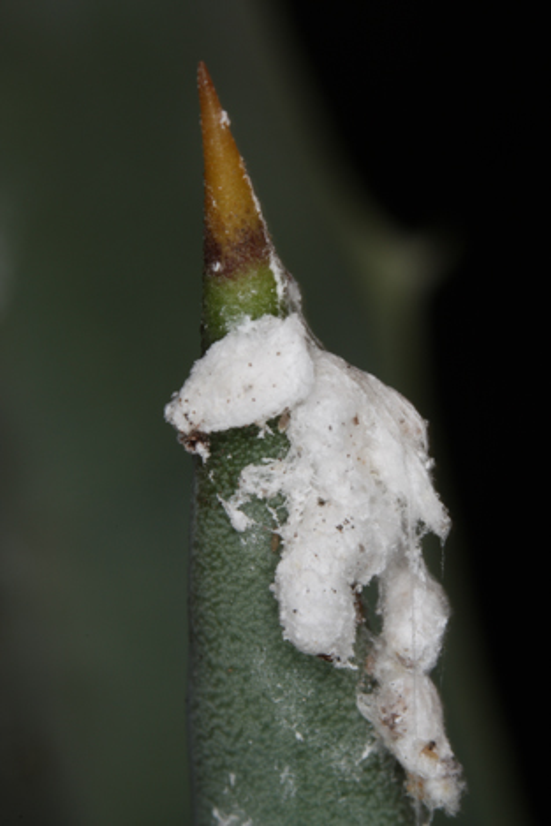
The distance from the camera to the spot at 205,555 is 2.8 cm.
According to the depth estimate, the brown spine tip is 2.6 cm from the camera.
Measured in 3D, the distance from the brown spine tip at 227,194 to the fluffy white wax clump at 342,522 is 0.7 cm.
